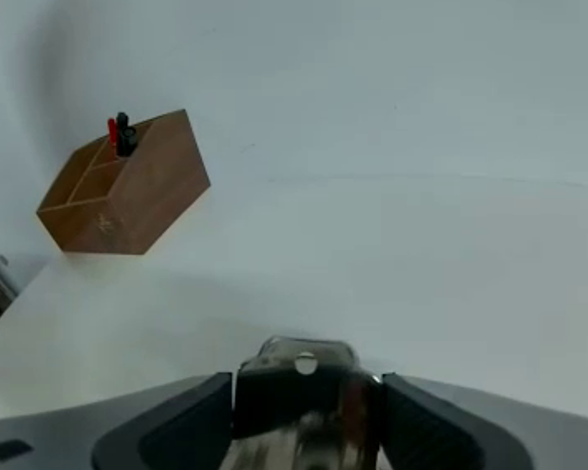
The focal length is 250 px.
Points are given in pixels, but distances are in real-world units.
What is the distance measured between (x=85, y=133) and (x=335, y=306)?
19.77 inches

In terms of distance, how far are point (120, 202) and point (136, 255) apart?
0.069m

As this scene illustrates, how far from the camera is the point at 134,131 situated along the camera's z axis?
0.235m

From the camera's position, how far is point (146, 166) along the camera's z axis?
0.838 ft

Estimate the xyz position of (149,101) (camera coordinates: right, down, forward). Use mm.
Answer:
(-206, -193, 313)

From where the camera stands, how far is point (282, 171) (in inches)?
13.61

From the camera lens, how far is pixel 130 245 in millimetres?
250

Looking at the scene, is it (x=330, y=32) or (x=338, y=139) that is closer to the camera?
(x=330, y=32)

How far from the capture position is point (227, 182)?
36.7 cm

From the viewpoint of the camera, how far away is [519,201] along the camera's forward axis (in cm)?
24.2

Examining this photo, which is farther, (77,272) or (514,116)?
(77,272)

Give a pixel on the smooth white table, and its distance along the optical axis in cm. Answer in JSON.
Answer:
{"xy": [484, 270], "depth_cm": 18.8}

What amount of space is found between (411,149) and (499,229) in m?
0.140

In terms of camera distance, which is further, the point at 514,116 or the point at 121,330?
the point at 514,116

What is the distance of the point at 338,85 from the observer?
26.3 centimetres

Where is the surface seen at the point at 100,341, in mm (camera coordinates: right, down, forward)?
(-180, 95, 186)

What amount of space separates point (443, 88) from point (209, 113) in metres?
0.287

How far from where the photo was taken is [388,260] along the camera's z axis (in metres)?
0.214
